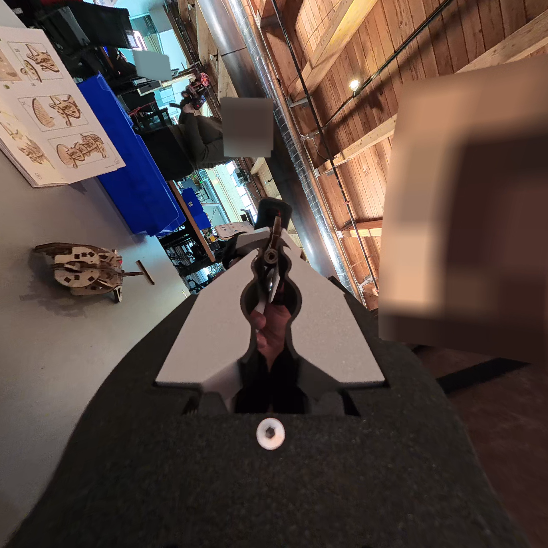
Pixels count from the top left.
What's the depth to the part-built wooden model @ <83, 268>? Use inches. 7.4
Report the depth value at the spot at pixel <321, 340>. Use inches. 3.0
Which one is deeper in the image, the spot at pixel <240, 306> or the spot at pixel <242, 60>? spot at pixel <242, 60>
